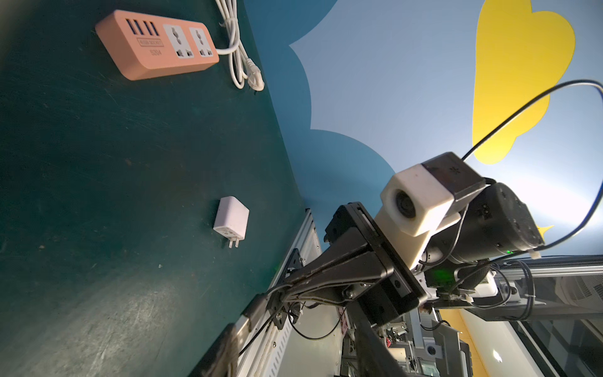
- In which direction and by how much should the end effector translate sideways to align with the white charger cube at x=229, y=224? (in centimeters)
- 10.0 cm left
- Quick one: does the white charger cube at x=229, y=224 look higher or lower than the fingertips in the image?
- higher
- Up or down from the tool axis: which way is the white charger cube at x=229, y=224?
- down
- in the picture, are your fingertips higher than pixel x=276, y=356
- yes
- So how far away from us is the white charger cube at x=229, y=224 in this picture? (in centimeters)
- 31.0 cm
